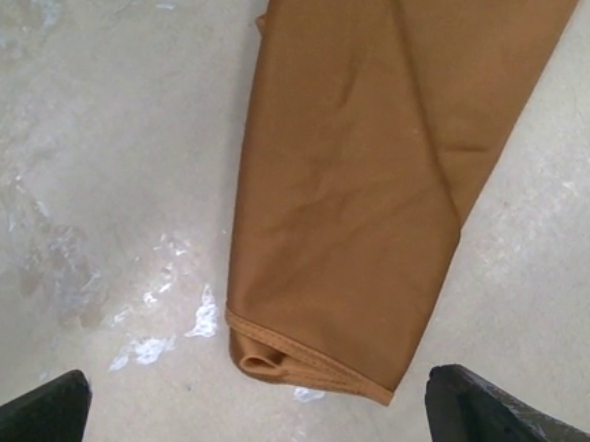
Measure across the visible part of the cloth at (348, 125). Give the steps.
Real size: about 12.6 cm
Endpoints: (254, 81), (481, 187)
Size in pixels = sqrt((481 - 254)^2 + (187 - 81)^2) = 251 px
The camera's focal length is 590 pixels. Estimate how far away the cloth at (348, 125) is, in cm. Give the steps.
Distance = focal length * real size / size in pixels = 590 * 12.6 / 251 = 29.6 cm
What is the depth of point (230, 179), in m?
0.306
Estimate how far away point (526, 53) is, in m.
0.279
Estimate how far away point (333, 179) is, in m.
0.287
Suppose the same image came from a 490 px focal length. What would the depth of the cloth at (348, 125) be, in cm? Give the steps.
Distance = focal length * real size / size in pixels = 490 * 12.6 / 251 = 24.6 cm
